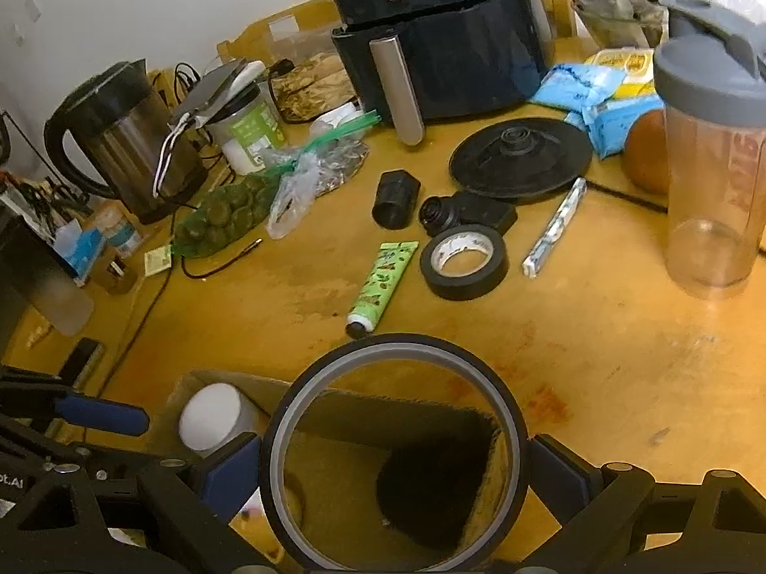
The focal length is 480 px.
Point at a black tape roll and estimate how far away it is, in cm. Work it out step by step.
Pixel: (460, 238)
Edge pixels: (422, 271), (506, 254)
Apparent size = √((506 - 422)² + (271 - 254)²) = 86 px
Physical size ≈ 7.1 cm
Depth = focal length · physical size / apparent size = 480 · 7.1 / 86 = 39.6 cm
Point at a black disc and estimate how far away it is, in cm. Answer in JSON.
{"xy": [521, 161], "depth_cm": 44.1}
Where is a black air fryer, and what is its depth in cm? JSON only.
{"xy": [446, 33], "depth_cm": 46.3}
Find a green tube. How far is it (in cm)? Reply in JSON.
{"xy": [393, 259], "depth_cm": 42.1}
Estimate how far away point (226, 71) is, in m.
0.613
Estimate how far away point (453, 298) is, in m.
0.384
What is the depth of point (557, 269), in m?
0.371
